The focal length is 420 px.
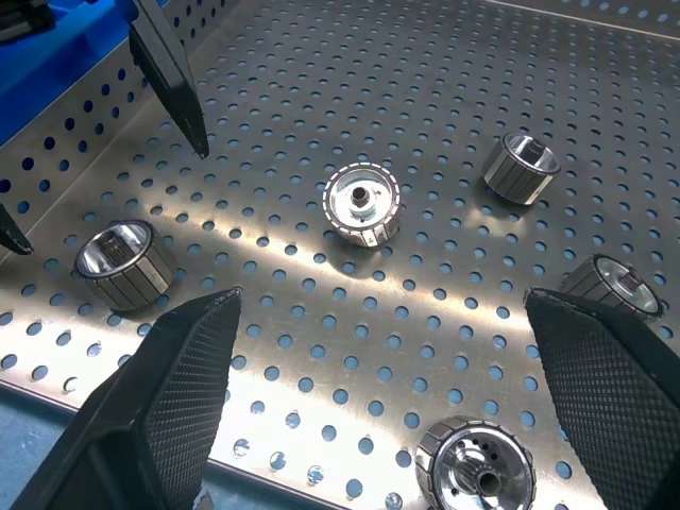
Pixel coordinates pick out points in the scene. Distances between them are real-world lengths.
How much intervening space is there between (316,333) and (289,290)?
0.026m

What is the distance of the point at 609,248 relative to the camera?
0.794ft

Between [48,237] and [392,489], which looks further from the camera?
[48,237]

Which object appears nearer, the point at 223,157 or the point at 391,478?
the point at 391,478

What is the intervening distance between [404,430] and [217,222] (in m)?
0.144

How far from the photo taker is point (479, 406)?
18.7cm

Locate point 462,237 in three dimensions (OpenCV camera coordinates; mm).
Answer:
(73, -12, 238)

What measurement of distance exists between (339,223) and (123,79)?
169 mm

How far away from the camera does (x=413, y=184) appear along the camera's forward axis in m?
0.257

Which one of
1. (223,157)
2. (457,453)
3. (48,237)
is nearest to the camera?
(457,453)

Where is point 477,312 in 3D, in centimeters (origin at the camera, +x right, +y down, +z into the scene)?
(7.3, 2.8, 21.2)

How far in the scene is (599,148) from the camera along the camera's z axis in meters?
0.289

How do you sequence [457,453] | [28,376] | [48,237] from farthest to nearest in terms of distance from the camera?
[48,237]
[28,376]
[457,453]

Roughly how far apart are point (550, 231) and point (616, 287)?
0.051 m

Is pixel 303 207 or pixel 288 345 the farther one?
pixel 303 207

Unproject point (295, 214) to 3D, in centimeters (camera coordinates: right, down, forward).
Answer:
(-2.2, -2.5, 23.9)

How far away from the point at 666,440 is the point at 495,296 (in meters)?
0.161

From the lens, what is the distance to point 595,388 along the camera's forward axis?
0.252 feet

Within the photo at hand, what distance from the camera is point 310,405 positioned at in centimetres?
18.3

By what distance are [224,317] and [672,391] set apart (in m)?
0.081

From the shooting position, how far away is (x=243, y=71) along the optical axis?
0.307 metres

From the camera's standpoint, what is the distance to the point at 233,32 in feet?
1.101

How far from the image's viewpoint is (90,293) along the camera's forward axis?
205 millimetres
